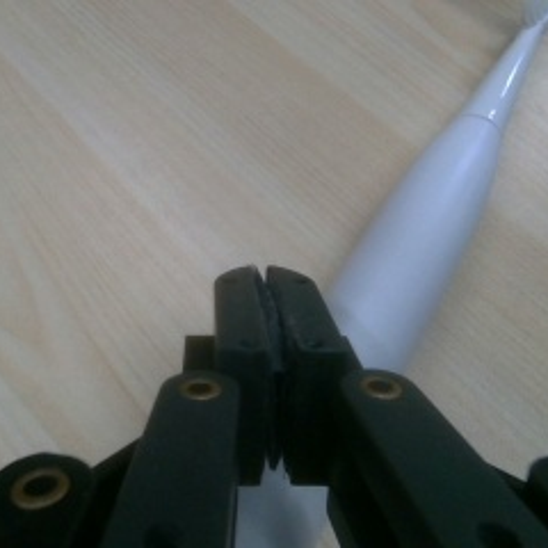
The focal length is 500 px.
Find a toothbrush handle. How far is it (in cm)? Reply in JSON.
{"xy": [387, 291], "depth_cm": 12.0}
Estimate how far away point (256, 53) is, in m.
0.179
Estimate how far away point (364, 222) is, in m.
0.150
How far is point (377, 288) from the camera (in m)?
0.120
